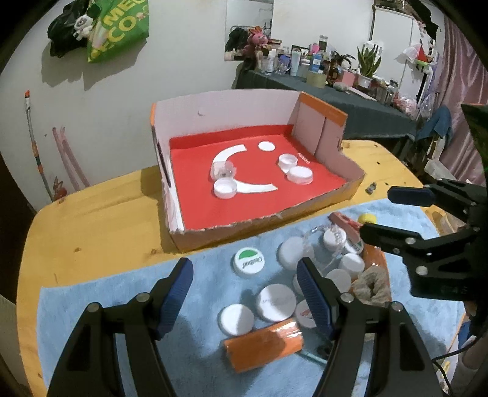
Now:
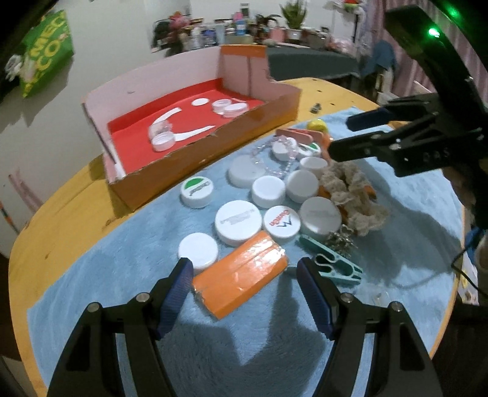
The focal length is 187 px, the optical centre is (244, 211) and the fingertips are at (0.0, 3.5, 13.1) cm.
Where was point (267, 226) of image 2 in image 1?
[297, 314]
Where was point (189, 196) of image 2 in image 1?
[241, 268]
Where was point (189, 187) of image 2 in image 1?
[243, 258]
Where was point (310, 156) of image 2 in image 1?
[353, 253]
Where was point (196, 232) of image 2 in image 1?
[239, 303]
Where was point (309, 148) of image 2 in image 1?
[354, 244]
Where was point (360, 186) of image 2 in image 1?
[382, 300]
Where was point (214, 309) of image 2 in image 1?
[236, 367]
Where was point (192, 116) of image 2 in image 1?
[257, 164]
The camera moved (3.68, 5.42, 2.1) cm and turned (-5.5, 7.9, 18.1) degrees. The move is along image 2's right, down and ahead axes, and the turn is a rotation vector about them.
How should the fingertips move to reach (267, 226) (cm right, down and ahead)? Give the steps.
Same point in image 1: (297, 314)
Lens distortion: too large to triangulate
Depth ~ 14.7 cm
Right of the camera = (x - centre x) * depth / focal length = (267 - 244) * 14.7 / 187 = 1.8 cm
Down from the camera = (y - centre y) * depth / focal length = (226 - 211) * 14.7 / 187 = 1.2 cm
Offset = (right, down, depth) - fingertips = (1.8, 1.2, 14.7) - (0.0, 3.5, 13.1) = (1.8, -2.3, 1.6) cm
If I closed now, would that point be between the fingertips? no
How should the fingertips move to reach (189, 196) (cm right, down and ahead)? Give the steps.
Same point in image 1: (241, 268)
Lens distortion: small
With the camera's turn undone = (241, 268) rotated by (5.5, -7.9, -18.1) degrees = (231, 252)
Disparity in y = 252 - 196 = 56 px
Pixels from centre = 252 - 211 = 41 px
Depth = (focal length * move down - pixels from centre * move ahead) / disparity = (187 * 5.42 - 41 * 2.1) / 56 = (1013.54 - 86.1) / 56 = 927.44 / 56 = 16.6 cm
Right of the camera = (x - centre x) * depth / focal length = (189 - 244) * 16.6 / 187 = -4.9 cm
Down from the camera = (y - centre y) * depth / focal length = (196 - 211) * 16.6 / 187 = -1.3 cm
Offset = (right, down, depth) - fingertips = (-4.9, -1.3, 16.6) - (0.0, 3.5, 13.1) = (-4.9, -4.8, 3.5) cm
If I closed now, would that point be between the fingertips? no
